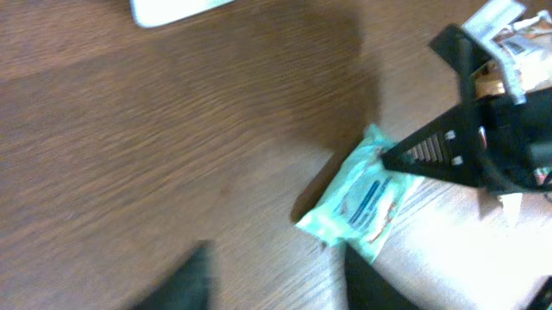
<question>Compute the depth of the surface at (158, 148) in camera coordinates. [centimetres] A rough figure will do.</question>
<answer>20 cm.</answer>
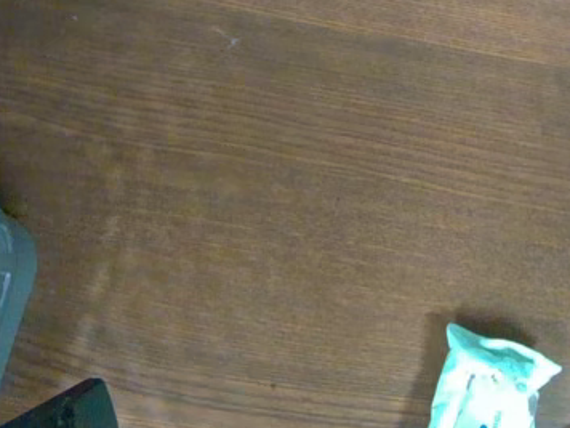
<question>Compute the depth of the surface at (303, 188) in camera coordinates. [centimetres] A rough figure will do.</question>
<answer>36 cm.</answer>
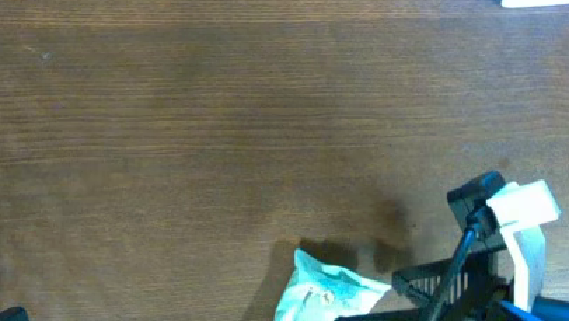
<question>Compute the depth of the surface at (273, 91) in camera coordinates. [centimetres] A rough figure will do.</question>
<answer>37 cm.</answer>
